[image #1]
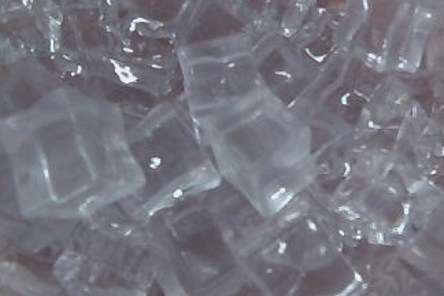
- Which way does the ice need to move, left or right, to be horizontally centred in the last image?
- right
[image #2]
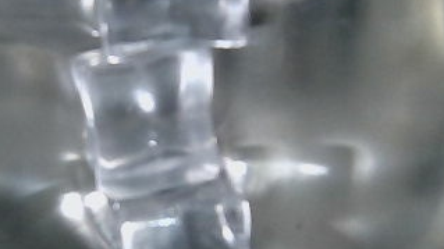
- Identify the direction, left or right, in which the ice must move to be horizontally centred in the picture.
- right
